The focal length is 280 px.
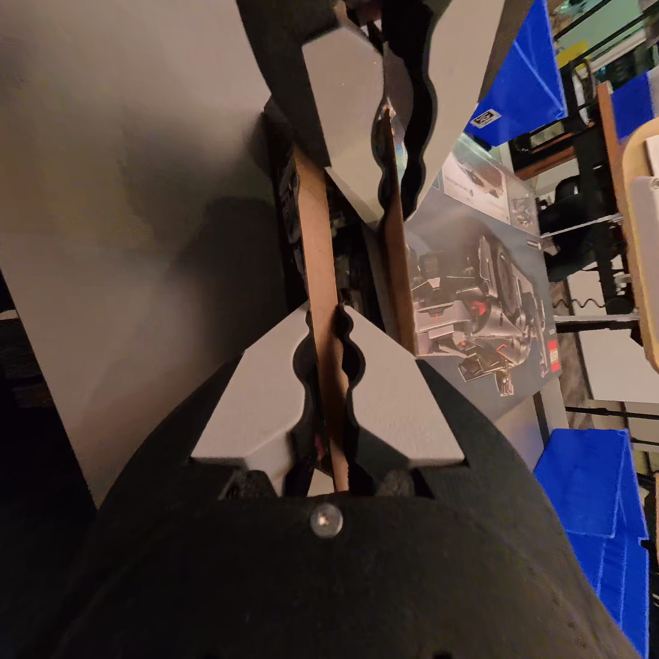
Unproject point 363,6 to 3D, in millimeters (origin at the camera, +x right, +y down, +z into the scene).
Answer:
(13, -122, 105)

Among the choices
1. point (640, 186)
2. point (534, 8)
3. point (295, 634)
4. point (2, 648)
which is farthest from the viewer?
point (534, 8)

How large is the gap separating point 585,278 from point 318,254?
478.4 centimetres

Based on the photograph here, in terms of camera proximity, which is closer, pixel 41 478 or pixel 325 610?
pixel 325 610

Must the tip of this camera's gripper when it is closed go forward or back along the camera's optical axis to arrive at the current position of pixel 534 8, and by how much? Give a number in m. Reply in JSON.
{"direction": "forward", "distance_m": 0.290}

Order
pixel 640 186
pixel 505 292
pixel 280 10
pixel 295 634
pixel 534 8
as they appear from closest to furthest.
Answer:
1. pixel 295 634
2. pixel 280 10
3. pixel 505 292
4. pixel 640 186
5. pixel 534 8

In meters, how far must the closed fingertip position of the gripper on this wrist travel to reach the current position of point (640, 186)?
0.448

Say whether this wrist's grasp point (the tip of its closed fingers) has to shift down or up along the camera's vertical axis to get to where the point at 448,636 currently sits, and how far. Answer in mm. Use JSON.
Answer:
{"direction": "down", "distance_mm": 57}

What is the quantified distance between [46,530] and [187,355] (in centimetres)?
11.5

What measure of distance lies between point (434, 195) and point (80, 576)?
0.247 metres

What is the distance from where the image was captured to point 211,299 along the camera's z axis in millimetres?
167

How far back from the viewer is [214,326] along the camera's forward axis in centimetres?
16.6

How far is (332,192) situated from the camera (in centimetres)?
15.7

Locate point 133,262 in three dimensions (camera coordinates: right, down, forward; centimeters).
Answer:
(-10.2, -3.5, 14.4)

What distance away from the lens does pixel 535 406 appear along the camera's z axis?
50.7 cm

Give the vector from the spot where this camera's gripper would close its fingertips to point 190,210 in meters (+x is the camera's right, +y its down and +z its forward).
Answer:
(-0.083, -0.056, 0.012)

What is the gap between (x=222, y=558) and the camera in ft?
0.147

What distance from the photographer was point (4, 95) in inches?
4.76

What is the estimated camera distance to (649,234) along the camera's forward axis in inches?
13.44

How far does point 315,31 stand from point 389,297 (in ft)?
0.376

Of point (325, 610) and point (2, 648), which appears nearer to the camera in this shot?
point (325, 610)

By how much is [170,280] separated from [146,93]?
0.108 meters

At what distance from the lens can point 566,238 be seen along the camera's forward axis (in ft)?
6.078

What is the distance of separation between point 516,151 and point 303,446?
85.69 inches

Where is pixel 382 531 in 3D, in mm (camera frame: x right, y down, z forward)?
(9, 35, 48)

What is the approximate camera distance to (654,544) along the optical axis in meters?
1.550

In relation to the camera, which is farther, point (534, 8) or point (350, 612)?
point (534, 8)
